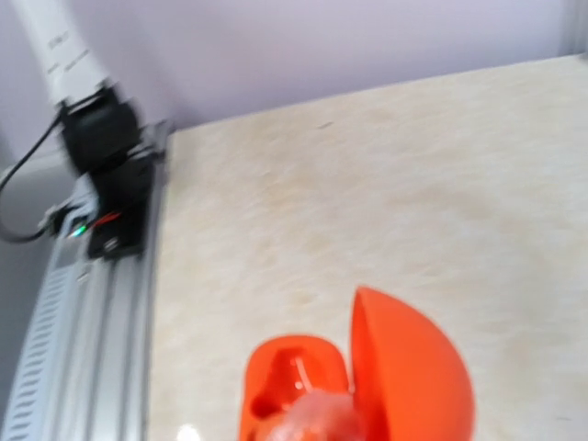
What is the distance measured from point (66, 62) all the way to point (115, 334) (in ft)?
0.899

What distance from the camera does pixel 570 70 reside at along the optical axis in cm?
68.9

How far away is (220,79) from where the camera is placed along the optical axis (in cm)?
71.8

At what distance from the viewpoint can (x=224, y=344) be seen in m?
0.389

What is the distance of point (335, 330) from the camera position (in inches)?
15.08

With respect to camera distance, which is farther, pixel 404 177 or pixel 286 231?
pixel 404 177

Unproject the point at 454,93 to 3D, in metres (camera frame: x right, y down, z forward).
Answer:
(0.249, -0.192, 0.672)

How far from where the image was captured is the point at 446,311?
0.378 meters

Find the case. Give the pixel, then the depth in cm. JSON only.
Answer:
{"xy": [294, 377], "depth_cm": 9.1}

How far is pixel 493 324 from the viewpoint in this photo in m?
0.359

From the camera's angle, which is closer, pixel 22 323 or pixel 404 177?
pixel 22 323

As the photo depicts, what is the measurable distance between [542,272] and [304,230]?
0.772 ft

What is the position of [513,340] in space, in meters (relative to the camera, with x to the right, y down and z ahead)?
(0.177, 0.095, 0.344)

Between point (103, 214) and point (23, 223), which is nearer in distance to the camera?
point (103, 214)

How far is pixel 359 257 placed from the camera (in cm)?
44.2

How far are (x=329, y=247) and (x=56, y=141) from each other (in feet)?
1.715

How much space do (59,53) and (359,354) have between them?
1.520 feet

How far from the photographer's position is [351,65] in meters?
0.739
